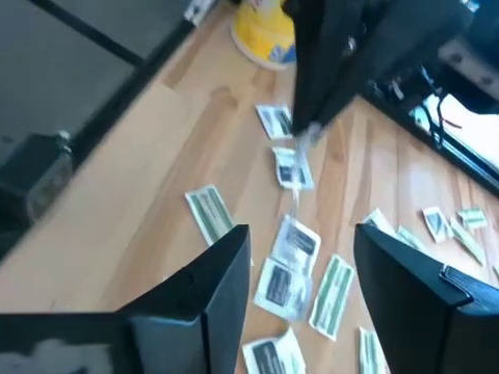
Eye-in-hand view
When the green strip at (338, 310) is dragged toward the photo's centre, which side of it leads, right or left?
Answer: left
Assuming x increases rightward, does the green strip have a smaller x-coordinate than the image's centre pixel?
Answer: no
